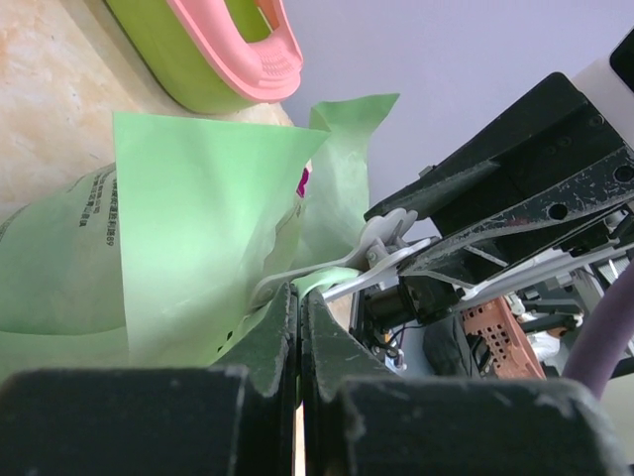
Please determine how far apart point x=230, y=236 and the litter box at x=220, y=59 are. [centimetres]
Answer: 30.5 centimetres
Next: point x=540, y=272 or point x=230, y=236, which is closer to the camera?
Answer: Point x=230, y=236
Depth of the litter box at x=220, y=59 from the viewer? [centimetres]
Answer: 40.6 centimetres
